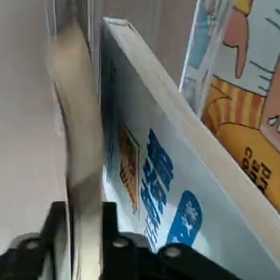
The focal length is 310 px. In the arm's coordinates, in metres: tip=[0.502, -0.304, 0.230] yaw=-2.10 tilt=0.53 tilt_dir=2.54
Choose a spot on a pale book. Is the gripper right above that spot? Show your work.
Pale book: at (167, 177)
Where the gripper would land: (87, 214)
Offset right in the image ≈ 0.040 m
Offset up in the image ≈ 0.015 m
Image right, in the arm's axes = (cos(yaw), sin(yaw)) = (cos(-2.10), sin(-2.10)) = (-0.505, -0.863)
Image up, in the arm's axes = (-sin(yaw), cos(yaw)) = (0.863, -0.505)
Move = offset right × image right + offset up × image up = 0.040 × (-0.505, -0.863) + 0.015 × (0.863, -0.505) = (-0.007, -0.042) m
New position = tip + move = (0.502, -0.304) + (-0.007, -0.042) = (0.495, -0.346) m
Length of the move = √((-0.007)² + (-0.042)²) = 0.043 m
Lined up (within 0.02 m)? 0.043 ≥ 0.02, so no
